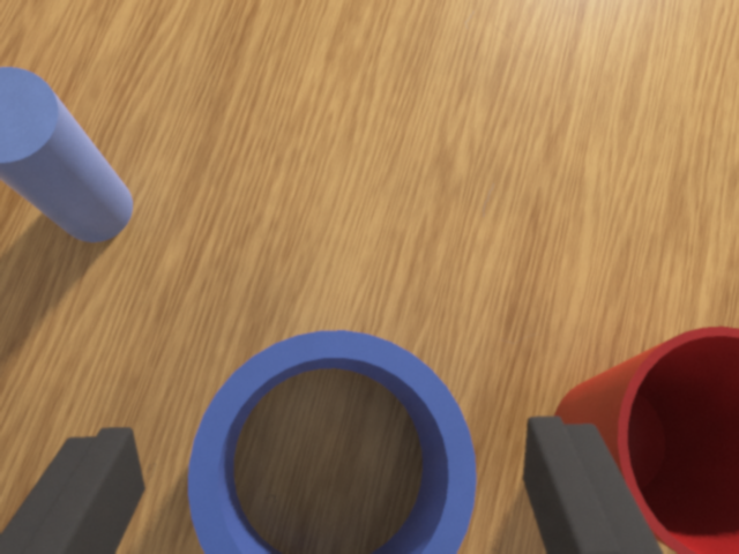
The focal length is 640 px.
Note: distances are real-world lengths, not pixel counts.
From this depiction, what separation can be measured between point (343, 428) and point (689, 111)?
0.22 meters

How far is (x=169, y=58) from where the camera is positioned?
288mm

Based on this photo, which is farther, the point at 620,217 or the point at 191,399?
the point at 620,217

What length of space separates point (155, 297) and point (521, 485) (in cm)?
17.0

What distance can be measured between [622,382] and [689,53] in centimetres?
20.1

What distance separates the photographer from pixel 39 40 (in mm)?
284

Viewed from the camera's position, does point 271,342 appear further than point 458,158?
No

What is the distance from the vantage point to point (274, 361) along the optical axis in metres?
0.22

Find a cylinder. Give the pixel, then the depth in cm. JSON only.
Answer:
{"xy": [57, 161], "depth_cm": 19.8}

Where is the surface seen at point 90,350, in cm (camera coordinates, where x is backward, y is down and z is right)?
(-25.8, 3.0, -11.2)

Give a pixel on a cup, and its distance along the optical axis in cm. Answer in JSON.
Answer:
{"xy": [673, 435], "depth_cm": 26.4}

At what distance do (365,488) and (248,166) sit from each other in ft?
0.47

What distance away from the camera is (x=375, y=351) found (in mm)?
221

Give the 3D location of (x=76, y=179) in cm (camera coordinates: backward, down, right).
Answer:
(-21.4, -3.3, -9.8)

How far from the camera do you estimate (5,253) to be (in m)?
0.26

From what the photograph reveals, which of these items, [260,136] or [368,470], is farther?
[260,136]

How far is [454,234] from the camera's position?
0.28 metres

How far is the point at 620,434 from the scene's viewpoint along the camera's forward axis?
0.19m

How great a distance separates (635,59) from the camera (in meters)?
0.31
